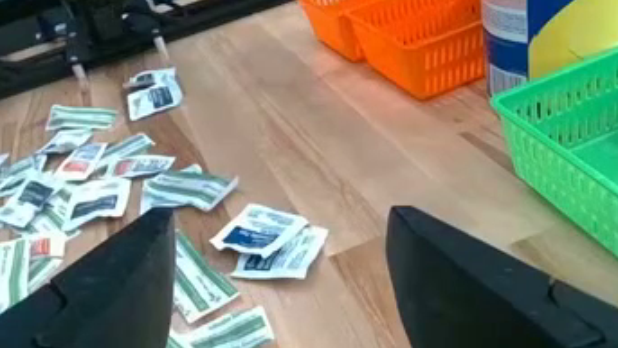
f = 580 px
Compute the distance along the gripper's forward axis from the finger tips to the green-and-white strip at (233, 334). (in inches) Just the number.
6.6

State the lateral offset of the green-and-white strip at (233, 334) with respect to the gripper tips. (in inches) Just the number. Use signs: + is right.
-0.4

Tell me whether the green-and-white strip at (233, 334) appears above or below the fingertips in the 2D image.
below

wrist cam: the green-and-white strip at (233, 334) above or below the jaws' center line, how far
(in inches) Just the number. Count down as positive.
+6.5

